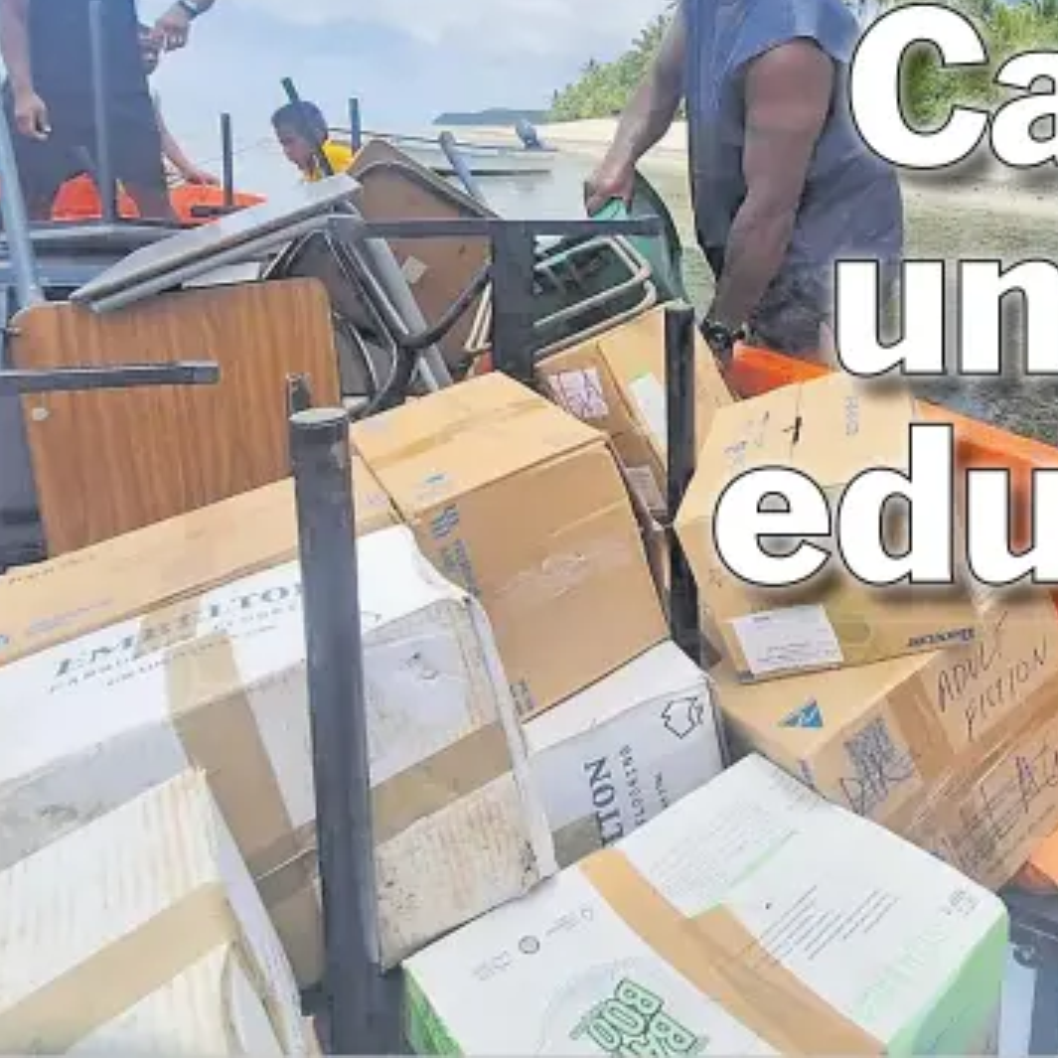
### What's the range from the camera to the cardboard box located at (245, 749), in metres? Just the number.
1.03

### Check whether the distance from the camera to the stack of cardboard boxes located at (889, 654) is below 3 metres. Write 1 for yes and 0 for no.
1

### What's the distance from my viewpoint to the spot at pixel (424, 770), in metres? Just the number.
1.06

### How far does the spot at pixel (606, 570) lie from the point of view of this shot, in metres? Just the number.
1.33

